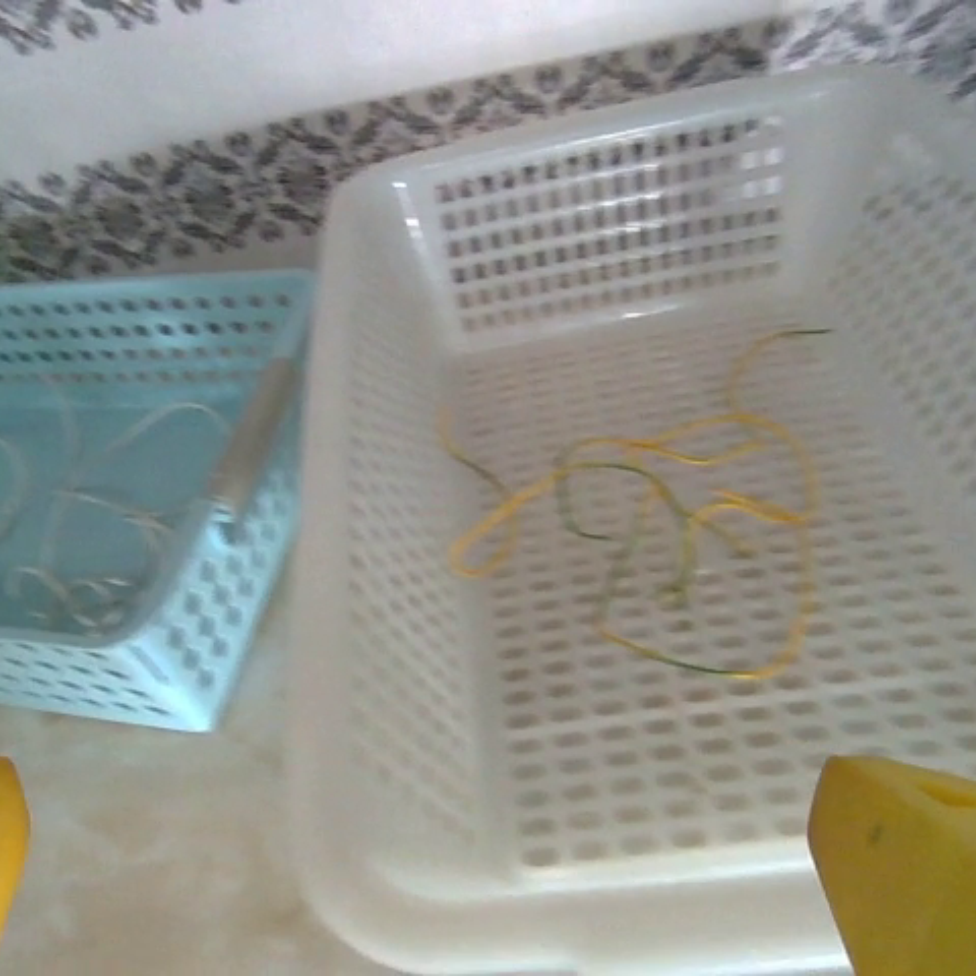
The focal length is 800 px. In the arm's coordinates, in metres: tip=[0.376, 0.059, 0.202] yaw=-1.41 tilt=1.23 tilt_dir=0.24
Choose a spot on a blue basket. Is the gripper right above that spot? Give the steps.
Blue basket: pixel (31, 659)
Where the gripper would land: below the picture
Gap right in the picture ≈ -0.170 m
Gap up in the picture ≈ 0.118 m
Picture right, in the arm's axes = (cos(yaw), sin(yaw)) = (cos(-1.41), sin(-1.41)) = (0.160, -0.987)
Picture up, in the arm's axes = (-sin(yaw), cos(yaw)) = (0.987, 0.160)
Move = gap right × picture right + gap up × picture up = -0.170 × (0.160, -0.987) + 0.118 × (0.987, 0.160) = (0.089, 0.187) m
Target = tip + move = (0.376, 0.059) + (0.089, 0.187) = (0.465, 0.246) m
Length of the move = √(0.089² + 0.187²) = 0.207 m
Lined up (within 0.02 m)? 0.207 ≥ 0.02, so no
